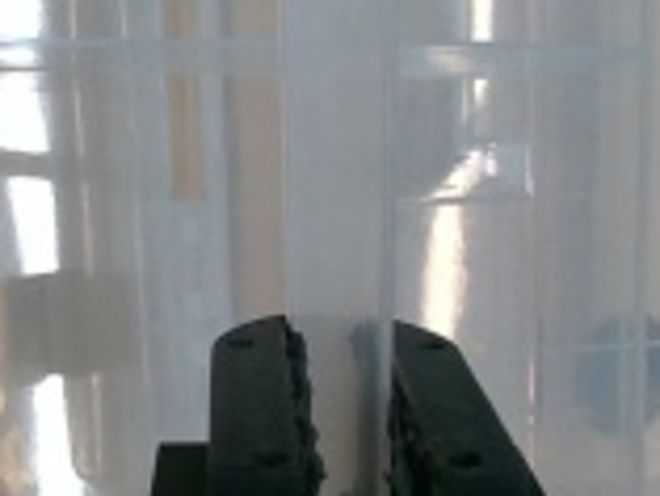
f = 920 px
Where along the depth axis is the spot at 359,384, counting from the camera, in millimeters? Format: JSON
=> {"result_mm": 97}
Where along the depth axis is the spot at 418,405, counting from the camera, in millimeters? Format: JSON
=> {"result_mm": 88}
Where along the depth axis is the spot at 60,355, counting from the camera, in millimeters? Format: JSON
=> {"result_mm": 247}
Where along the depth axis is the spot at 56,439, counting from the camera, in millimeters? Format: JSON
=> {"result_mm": 250}
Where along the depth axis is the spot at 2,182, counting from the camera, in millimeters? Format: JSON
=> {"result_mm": 238}
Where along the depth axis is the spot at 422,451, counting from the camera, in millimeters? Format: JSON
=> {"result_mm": 81}
